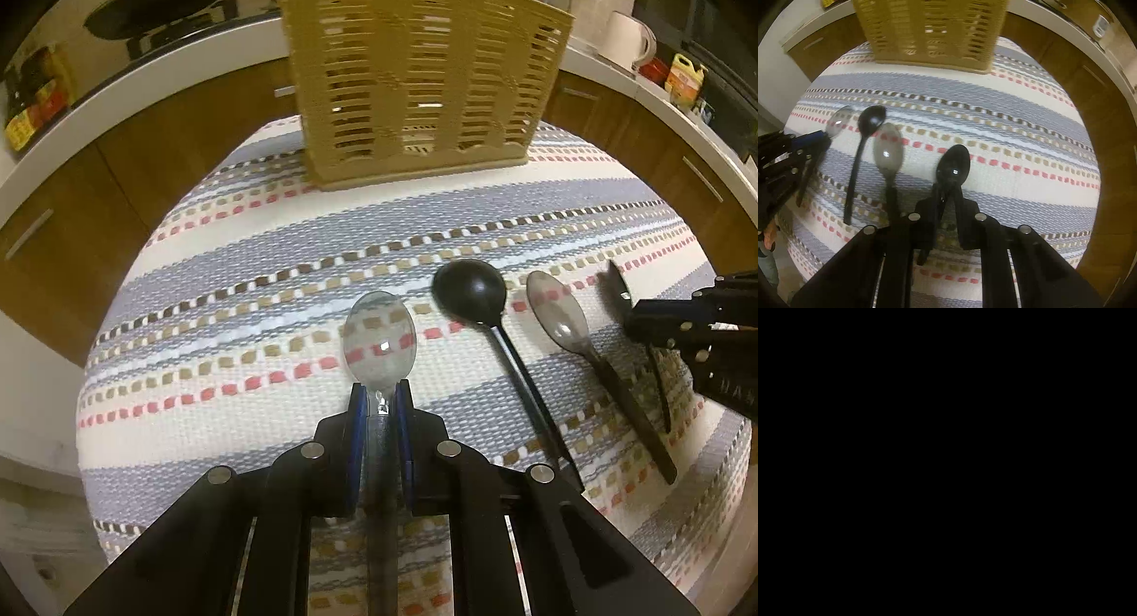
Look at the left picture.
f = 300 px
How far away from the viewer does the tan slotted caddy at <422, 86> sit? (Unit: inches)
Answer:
I'd say 5.5 in.
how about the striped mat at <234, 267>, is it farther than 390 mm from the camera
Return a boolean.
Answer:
False
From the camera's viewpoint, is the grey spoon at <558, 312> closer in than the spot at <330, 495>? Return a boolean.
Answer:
False
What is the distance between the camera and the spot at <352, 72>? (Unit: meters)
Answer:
Somewhere near 0.126 m.
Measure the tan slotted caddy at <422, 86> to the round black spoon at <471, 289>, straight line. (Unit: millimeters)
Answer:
Estimated: 123 mm.
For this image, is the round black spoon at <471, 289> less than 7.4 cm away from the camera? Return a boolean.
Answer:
False
